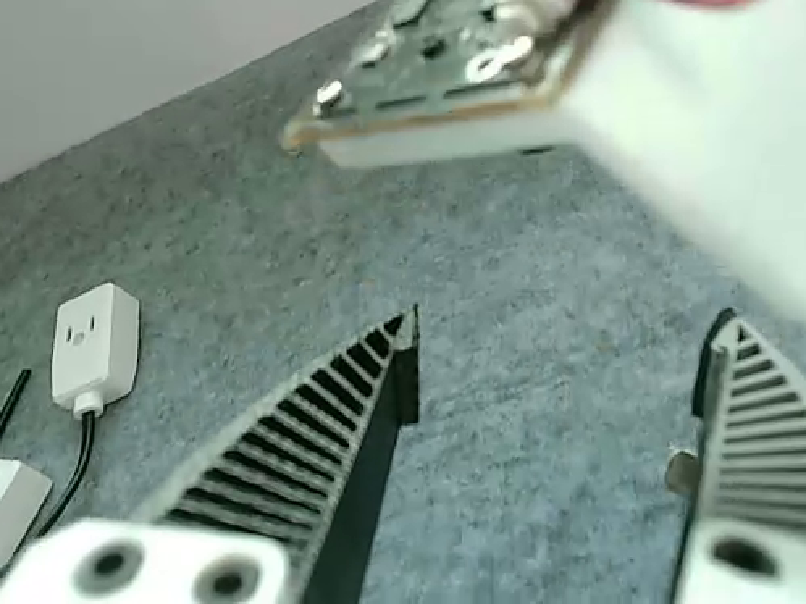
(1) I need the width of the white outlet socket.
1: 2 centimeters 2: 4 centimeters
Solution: 2
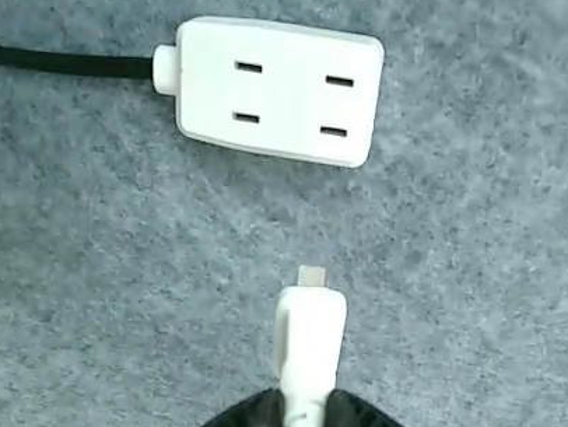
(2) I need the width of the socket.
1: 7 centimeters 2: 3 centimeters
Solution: 2
